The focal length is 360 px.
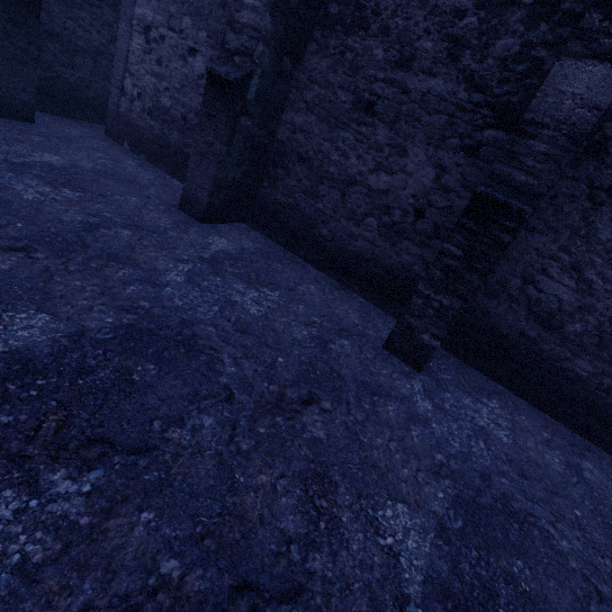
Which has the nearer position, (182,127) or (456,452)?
(456,452)

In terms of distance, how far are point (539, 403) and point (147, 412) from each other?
5.21 meters

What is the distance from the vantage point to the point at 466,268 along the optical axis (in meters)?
4.14

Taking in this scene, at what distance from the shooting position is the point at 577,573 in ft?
9.64

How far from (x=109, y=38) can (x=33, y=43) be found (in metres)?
2.46

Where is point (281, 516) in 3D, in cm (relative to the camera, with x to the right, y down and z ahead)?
(-16, 139, 238)

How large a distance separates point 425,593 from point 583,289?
417 centimetres

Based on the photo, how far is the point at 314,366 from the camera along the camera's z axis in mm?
3968

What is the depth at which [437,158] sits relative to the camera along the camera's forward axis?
16.9 feet

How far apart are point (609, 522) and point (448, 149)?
4751 mm

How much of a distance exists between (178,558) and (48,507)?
2.43ft

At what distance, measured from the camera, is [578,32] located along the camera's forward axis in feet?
11.0

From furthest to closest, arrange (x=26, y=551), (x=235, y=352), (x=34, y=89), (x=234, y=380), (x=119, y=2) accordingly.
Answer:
(x=119, y=2)
(x=34, y=89)
(x=235, y=352)
(x=234, y=380)
(x=26, y=551)

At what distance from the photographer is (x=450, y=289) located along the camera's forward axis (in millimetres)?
4290

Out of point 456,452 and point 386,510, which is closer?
point 386,510

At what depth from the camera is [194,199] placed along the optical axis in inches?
244

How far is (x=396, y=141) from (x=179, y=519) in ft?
17.7

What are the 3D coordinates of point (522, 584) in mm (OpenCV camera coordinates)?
(1596, 2051, 2650)

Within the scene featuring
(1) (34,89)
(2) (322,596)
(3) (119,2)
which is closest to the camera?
(2) (322,596)

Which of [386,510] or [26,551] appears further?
[386,510]

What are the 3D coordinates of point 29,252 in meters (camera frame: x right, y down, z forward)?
(-2.85, -0.55, 3.73)

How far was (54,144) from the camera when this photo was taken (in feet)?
22.3

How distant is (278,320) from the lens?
14.8ft
